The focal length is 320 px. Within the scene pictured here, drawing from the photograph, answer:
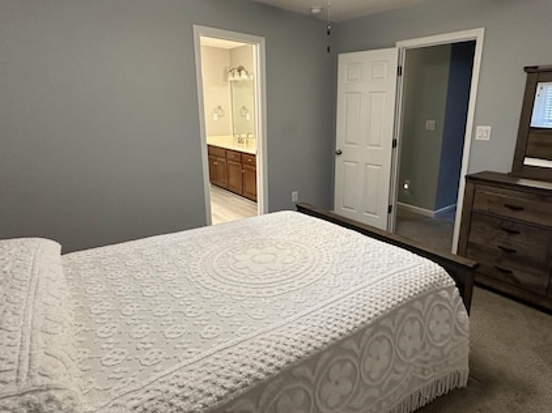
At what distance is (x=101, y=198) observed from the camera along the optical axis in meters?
2.85

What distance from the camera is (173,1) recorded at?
2.74 meters

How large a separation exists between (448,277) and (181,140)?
8.24 feet

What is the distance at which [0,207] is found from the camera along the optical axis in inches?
101

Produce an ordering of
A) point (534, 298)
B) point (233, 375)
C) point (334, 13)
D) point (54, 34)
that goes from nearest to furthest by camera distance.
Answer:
point (233, 375), point (534, 298), point (54, 34), point (334, 13)

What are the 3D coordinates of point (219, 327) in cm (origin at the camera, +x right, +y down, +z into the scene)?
(-17, 39, 111)

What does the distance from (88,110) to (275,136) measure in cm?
168

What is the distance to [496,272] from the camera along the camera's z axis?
2239 millimetres

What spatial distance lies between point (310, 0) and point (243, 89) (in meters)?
2.91

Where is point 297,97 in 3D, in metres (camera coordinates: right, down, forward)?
(0.28, -1.24, 3.59)

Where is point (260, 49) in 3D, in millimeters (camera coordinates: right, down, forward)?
(-118, -1599, 3236)

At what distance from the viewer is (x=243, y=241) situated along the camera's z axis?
1817 mm

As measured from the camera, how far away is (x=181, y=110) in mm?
2994

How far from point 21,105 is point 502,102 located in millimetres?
3593

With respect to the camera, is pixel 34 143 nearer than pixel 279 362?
No

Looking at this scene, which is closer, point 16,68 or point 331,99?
point 16,68

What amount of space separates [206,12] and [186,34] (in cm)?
28

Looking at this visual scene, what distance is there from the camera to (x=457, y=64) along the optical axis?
3.64 meters

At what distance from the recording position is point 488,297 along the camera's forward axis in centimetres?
228

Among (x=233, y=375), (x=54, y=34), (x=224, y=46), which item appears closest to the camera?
(x=233, y=375)

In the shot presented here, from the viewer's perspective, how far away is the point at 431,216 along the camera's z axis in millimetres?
4185

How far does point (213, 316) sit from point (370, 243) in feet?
2.94

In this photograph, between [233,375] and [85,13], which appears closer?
[233,375]
